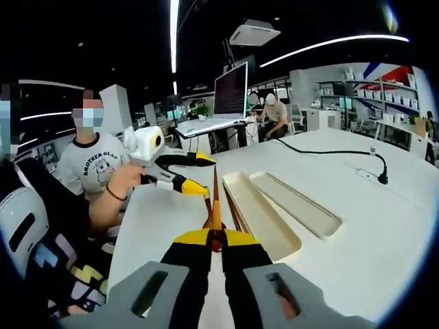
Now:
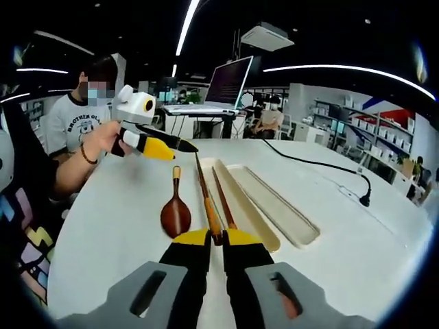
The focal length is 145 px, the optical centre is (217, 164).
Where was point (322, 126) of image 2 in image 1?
[331, 106]
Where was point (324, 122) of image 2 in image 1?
[332, 101]
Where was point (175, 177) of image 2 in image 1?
[206, 197]
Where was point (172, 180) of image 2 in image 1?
[204, 201]
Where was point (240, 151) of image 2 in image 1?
[259, 157]
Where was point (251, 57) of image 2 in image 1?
[245, 62]
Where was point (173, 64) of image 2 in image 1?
[172, 82]
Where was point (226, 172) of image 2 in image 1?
[249, 182]
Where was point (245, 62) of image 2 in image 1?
[242, 69]
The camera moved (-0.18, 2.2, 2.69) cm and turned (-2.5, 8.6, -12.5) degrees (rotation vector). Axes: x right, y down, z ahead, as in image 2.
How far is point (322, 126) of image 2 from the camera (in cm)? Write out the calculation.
Match in image 1: (331, 106)
Lens distortion: too large to triangulate
Depth by eye ≈ 328.6 cm
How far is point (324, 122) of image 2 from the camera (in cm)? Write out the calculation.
Match in image 1: (332, 101)
Lens distortion: too large to triangulate
Depth by eye ≈ 395.9 cm
